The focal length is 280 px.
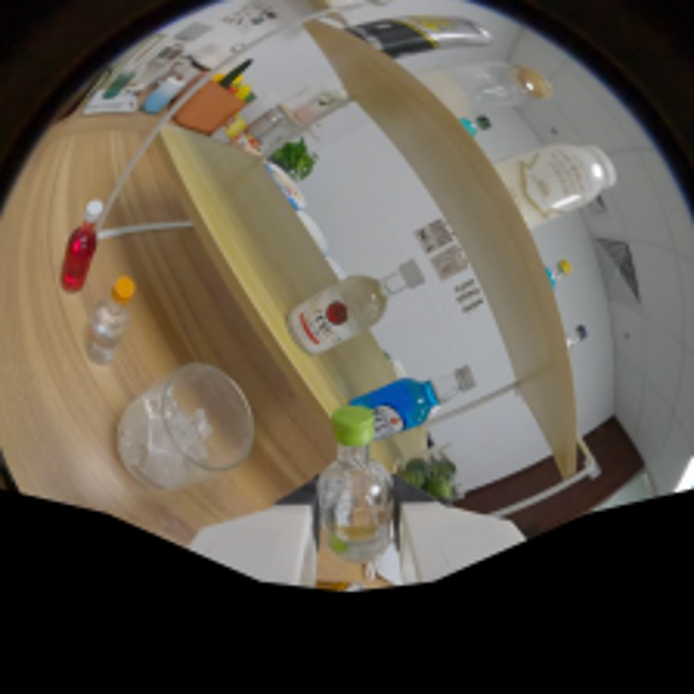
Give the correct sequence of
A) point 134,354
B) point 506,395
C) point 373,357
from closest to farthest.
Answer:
1. point 134,354
2. point 373,357
3. point 506,395

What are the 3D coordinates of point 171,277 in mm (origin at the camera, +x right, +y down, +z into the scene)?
(-230, -94, 292)

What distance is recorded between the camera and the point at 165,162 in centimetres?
13.8

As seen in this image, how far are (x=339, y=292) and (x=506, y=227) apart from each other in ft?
0.373

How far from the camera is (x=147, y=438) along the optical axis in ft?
0.377

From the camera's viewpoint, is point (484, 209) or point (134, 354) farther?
point (134, 354)

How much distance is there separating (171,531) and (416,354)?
206.8cm

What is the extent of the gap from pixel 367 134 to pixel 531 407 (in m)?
2.068

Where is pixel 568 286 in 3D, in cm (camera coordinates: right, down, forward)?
(178.9, -50.5, 158.2)

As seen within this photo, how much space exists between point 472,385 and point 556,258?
2.174 meters

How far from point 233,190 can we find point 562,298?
7.706 ft

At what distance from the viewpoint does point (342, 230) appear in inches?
72.98

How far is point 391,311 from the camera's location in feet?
6.588

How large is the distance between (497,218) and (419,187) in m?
1.876

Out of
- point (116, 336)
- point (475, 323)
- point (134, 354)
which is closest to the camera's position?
point (116, 336)

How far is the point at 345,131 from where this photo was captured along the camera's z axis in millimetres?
1494

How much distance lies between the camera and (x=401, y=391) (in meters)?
0.195

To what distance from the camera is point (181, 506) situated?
18.4cm

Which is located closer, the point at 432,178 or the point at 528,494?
the point at 432,178

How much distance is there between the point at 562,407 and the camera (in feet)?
0.497

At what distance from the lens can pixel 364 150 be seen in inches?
61.99

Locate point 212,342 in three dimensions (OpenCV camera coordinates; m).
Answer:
(-0.174, -0.008, 0.320)
